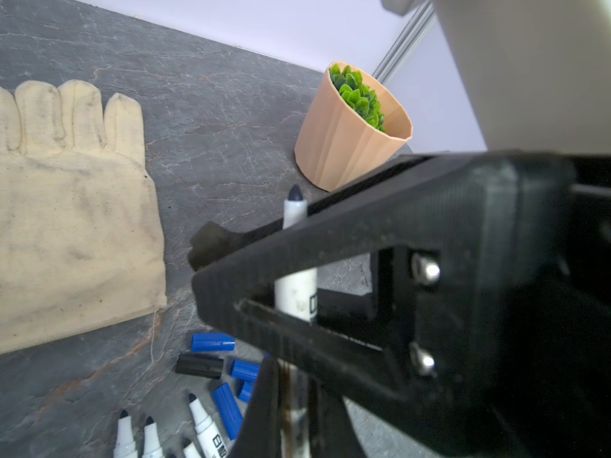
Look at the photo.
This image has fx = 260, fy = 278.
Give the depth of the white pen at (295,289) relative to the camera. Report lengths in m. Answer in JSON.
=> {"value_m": 0.078}
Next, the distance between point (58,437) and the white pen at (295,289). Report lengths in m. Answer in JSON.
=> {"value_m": 0.193}
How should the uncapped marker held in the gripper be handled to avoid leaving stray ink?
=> Hold it by its white barrel and keep the dark tip from touching anything.
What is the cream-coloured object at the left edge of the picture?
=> It is a cloth work glove lying flat.
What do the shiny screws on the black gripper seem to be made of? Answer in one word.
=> Metal
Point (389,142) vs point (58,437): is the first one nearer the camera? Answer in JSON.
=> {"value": false}
